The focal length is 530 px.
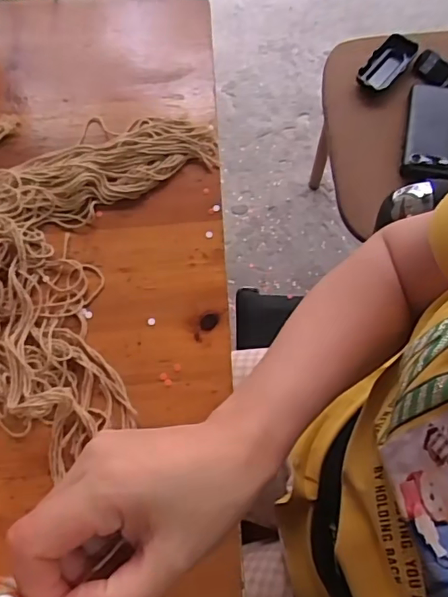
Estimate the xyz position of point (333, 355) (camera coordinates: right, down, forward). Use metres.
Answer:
(0.066, 0.035, 0.324)

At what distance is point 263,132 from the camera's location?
125.6 cm

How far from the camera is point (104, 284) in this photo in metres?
0.394

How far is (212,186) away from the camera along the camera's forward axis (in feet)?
1.384

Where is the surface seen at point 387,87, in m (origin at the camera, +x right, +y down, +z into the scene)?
(0.247, -0.319, 0.802)

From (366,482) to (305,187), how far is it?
0.937 m

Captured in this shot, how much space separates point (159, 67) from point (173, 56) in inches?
0.72

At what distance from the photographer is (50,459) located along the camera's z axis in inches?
13.76

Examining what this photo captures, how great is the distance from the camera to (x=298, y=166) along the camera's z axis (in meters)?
1.230

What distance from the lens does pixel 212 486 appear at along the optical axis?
0.244 metres

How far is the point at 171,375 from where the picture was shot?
372mm

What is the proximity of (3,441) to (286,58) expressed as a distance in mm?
1249

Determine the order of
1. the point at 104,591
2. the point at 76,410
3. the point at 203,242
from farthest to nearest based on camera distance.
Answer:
the point at 203,242, the point at 76,410, the point at 104,591

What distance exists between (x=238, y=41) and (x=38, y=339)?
121.5 cm

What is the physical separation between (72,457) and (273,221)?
35.58 inches

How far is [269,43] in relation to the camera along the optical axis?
1355mm

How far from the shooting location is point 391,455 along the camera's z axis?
30.1 cm

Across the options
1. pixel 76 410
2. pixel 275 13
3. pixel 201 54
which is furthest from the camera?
pixel 275 13

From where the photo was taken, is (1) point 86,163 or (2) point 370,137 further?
(2) point 370,137

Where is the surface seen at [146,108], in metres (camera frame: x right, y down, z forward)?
(-0.067, -0.164, 0.451)

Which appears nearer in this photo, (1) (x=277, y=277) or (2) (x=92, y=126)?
(2) (x=92, y=126)

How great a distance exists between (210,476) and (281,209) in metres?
0.998
